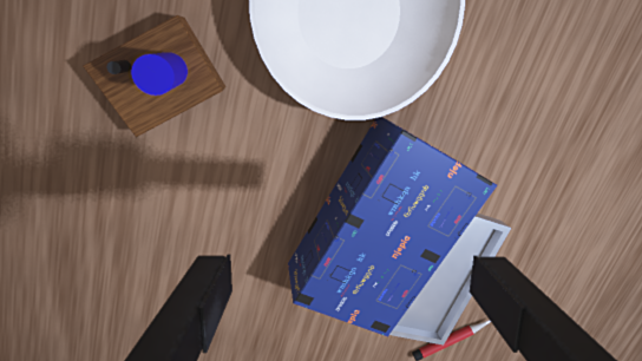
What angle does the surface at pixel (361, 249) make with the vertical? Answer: 90 deg
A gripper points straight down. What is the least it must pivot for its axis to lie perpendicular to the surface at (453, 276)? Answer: 0 deg
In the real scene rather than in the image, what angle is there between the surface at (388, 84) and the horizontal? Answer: 48 deg
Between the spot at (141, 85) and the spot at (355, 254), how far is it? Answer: 0.18 m
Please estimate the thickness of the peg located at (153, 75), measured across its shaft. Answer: 0.02 m
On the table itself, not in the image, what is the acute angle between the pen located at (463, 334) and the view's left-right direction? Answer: 23 deg
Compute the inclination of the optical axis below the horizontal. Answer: 67 deg
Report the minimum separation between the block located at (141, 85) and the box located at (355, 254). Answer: 0.11 m
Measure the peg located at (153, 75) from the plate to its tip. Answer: 0.04 m
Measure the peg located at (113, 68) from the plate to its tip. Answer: 0.02 m
